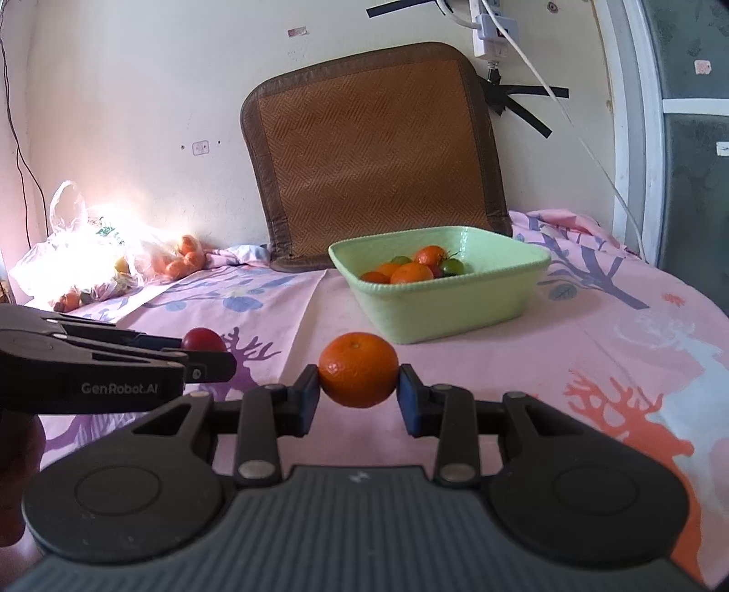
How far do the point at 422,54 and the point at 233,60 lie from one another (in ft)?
1.022

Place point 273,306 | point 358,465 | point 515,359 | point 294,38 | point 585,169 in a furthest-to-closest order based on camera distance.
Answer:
point 585,169 > point 294,38 > point 273,306 > point 515,359 > point 358,465

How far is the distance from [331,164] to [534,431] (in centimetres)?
49.7

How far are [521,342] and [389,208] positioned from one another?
0.337 metres

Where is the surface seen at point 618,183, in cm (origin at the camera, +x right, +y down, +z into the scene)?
(47.8, -19.7, 46.0)

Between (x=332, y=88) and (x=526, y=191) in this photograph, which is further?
(x=526, y=191)

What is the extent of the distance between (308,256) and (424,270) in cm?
24.8

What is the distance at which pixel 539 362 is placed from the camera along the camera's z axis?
20.5 cm

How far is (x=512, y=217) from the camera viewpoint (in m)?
0.496

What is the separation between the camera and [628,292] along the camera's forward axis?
0.276 metres

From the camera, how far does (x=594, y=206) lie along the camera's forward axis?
19.41 inches

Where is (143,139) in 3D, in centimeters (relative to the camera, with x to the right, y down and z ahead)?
(-40.7, -29.1, 51.0)

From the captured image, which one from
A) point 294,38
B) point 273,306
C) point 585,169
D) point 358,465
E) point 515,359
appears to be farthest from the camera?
point 585,169

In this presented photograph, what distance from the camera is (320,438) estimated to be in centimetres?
17.2

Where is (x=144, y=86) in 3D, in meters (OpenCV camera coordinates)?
(-0.404, -0.392, 0.467)

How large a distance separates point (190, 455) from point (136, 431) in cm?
2.0

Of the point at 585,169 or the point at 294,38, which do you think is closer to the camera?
the point at 294,38

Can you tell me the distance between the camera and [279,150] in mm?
499

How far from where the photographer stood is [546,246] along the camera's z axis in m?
0.432

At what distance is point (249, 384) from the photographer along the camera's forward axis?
8.77 inches

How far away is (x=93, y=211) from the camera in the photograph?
0.473 metres

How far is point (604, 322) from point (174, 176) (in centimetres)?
66.8
